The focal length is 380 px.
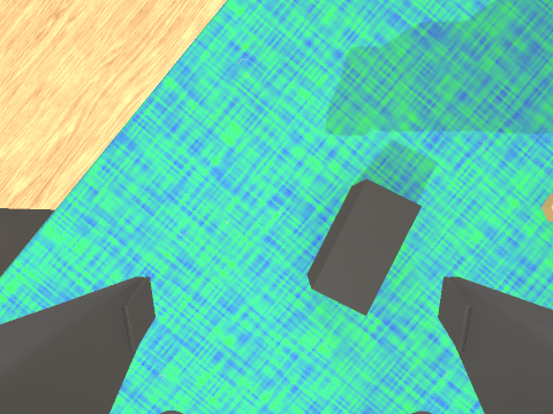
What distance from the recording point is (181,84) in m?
0.27

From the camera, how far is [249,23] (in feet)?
0.88

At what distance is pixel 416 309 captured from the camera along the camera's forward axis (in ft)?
0.85

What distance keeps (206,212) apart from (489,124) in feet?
0.67

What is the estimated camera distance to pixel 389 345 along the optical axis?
0.26 meters

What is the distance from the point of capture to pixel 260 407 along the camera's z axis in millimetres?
262

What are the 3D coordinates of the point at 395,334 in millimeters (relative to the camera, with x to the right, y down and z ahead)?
(83, 89, 260)

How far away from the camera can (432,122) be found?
26.3 centimetres

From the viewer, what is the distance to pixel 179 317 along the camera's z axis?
265 mm

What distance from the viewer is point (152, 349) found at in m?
0.27

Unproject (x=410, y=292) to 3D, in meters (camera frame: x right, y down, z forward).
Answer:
(0.093, 0.060, 0.260)

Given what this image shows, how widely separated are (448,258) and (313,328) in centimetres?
10.5

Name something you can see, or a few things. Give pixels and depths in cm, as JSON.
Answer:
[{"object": "block", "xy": [362, 245], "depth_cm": 21.0}]
